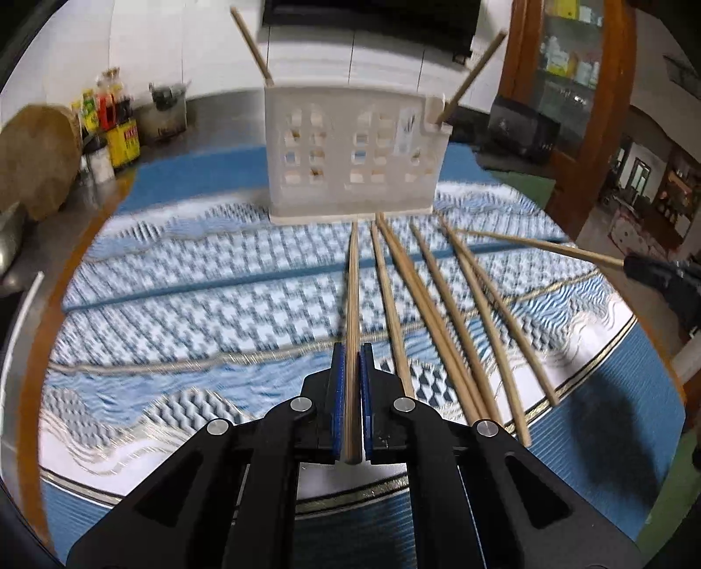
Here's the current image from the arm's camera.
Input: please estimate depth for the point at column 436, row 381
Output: 6.4 inches
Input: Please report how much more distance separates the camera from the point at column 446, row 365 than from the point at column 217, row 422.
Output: 4.0 inches
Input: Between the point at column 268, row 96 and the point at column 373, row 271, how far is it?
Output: 7.0 inches
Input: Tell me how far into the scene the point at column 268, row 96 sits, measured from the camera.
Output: 7.0 inches
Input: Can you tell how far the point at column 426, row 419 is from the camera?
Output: 2.9 inches
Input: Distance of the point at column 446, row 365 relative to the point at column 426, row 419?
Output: 4.1 inches
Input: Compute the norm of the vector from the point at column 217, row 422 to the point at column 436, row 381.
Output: 5.4 inches
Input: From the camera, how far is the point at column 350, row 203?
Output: 10.7 inches
